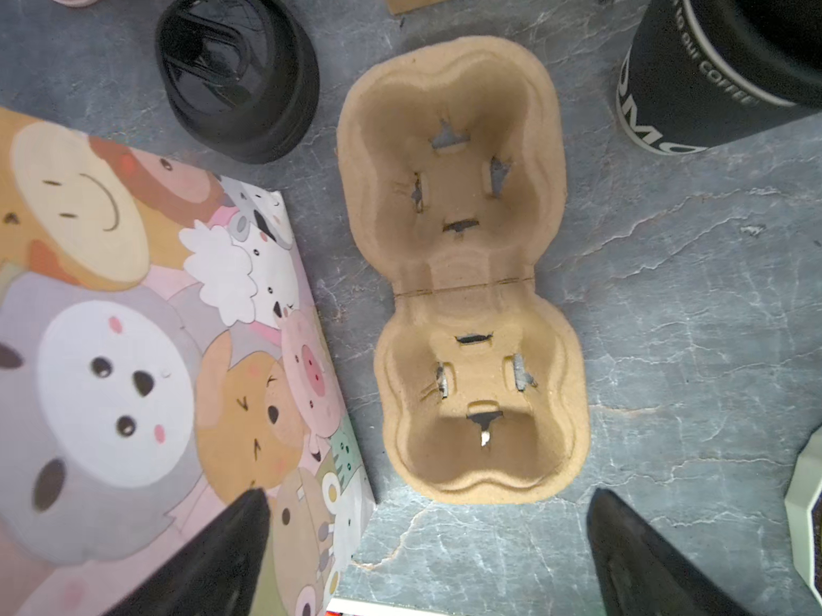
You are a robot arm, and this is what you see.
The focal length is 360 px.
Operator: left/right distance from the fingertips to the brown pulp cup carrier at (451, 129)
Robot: right 0.013 metres
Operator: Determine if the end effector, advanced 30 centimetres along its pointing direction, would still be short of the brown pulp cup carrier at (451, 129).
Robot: no
